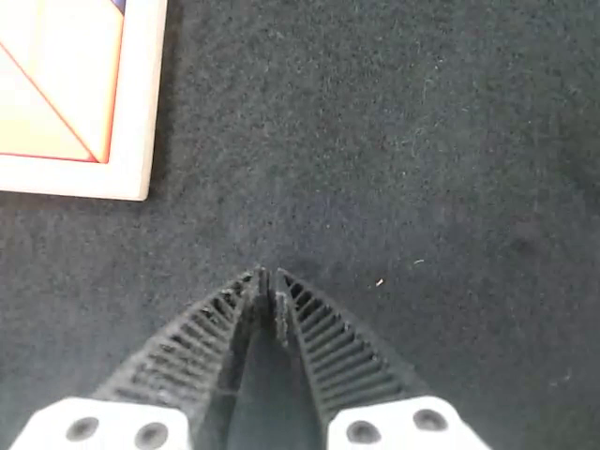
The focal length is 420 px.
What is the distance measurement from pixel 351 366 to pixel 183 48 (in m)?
0.117

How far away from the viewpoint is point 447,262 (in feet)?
0.455

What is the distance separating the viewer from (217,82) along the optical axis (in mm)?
145

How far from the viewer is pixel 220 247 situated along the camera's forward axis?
139mm

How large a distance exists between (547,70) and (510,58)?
0.013 meters

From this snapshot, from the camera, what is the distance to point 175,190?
5.55 inches

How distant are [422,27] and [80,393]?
0.165 meters

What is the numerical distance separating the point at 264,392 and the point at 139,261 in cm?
5.8

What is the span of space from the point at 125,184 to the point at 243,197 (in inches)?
1.52

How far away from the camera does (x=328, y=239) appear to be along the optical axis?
5.49 inches

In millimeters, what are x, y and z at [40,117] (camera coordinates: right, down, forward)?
(-84, -33, 142)

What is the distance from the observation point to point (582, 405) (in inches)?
5.32

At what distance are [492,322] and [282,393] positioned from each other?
0.070 m

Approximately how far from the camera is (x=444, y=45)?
146 mm

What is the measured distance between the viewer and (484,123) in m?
0.144

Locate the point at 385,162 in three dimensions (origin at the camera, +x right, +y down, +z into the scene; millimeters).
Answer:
(30, -19, 142)

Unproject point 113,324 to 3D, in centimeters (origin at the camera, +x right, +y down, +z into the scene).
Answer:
(-5.8, 3.4, 13.7)

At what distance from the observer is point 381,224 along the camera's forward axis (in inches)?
5.51
